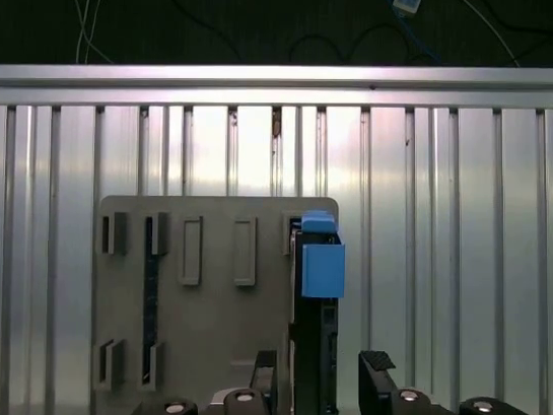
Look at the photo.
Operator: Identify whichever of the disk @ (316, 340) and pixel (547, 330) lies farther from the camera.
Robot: pixel (547, 330)
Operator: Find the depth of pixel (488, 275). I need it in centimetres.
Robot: 35.0 centimetres
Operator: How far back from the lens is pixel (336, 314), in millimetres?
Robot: 200 millimetres
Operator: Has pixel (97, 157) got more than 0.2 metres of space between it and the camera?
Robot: yes
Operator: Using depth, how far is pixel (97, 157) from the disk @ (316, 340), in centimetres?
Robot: 27.2 centimetres
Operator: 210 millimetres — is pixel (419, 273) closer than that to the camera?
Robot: no
